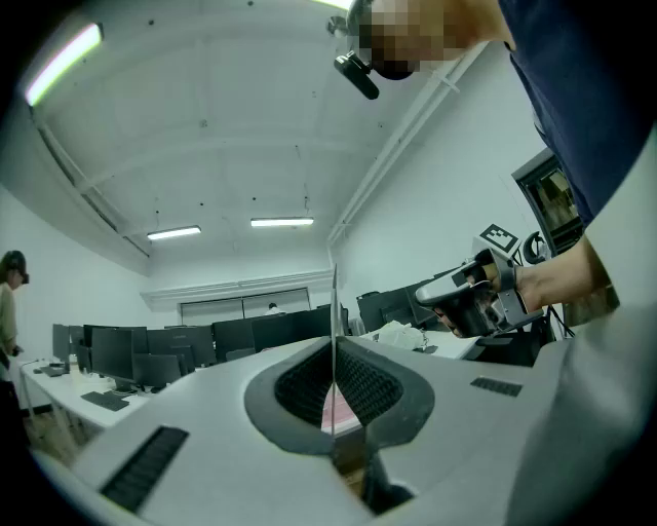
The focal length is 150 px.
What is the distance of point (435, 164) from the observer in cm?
152.7

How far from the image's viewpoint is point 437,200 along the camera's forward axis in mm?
1621

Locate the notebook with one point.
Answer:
(335, 307)

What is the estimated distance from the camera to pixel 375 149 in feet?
6.95

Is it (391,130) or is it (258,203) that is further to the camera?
(258,203)

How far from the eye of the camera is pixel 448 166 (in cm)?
138.6

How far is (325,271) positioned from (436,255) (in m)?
2.55

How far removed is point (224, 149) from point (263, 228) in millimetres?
1981

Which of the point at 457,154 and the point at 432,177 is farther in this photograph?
the point at 432,177

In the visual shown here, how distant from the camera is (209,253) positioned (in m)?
3.07

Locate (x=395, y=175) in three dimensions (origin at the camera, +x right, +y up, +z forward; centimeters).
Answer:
(105.0, 139.0, 217.3)

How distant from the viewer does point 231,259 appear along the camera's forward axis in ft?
10.59

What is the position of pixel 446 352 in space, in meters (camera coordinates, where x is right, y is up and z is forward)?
(0.647, -0.506, 0.672)

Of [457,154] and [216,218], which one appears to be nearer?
[457,154]

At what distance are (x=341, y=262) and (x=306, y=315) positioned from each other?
3383mm

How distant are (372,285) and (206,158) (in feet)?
11.54

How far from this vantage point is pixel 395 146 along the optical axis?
5.292ft

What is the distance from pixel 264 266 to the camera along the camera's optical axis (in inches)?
136.19
